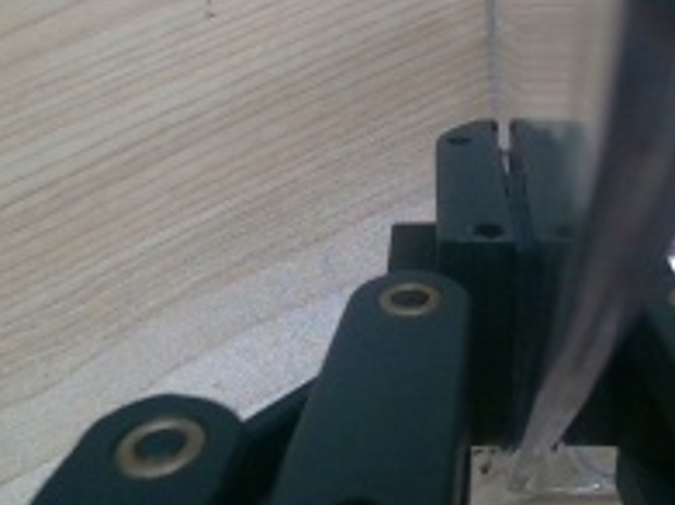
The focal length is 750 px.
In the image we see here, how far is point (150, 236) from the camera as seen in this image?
0.547 feet

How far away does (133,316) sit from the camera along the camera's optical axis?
161mm

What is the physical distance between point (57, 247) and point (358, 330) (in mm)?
113

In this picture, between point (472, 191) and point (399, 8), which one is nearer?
point (472, 191)

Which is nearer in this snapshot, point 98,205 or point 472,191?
point 472,191

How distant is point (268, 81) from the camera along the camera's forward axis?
176 mm

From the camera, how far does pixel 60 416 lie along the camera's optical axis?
0.157 meters

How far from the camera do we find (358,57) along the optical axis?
0.569 ft

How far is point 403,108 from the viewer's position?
16.6 cm

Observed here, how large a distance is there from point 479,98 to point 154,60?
3.06 inches

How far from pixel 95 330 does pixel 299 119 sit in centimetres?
6.0

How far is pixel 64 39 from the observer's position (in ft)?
0.627

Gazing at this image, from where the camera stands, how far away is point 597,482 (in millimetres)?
129

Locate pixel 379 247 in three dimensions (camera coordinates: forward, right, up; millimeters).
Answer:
(156, 9, 1)

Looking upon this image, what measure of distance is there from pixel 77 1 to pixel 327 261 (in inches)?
3.82

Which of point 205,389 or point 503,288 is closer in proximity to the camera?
point 503,288

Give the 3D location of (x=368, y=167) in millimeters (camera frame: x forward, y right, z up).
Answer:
(162, 7, 18)

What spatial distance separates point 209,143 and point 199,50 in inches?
1.03

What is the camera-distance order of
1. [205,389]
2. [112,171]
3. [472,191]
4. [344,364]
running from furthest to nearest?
1. [112,171]
2. [205,389]
3. [472,191]
4. [344,364]

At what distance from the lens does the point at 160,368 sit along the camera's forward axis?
15.6 cm

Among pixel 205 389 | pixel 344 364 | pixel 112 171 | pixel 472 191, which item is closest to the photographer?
pixel 344 364

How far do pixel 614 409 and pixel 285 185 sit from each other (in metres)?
0.098

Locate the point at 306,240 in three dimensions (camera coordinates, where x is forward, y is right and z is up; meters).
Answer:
(0.159, -0.006, 0.003)
